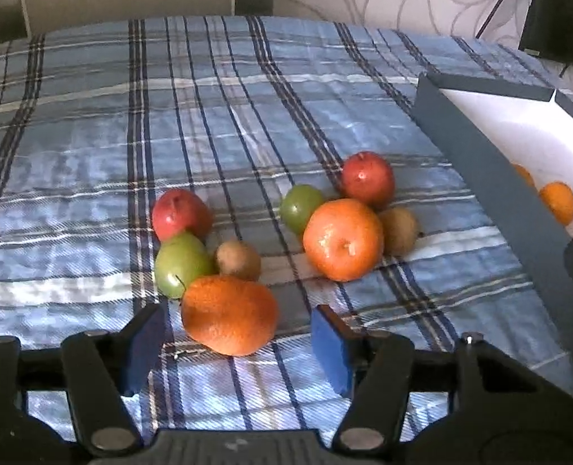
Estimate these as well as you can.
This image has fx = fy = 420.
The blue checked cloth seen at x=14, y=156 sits 0.258 metres from the camera.
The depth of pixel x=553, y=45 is 0.611 metres.
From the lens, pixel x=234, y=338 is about 0.149 metres away.
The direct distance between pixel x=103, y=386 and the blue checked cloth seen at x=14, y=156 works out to 0.261 metres.
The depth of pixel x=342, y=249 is 0.194 metres.
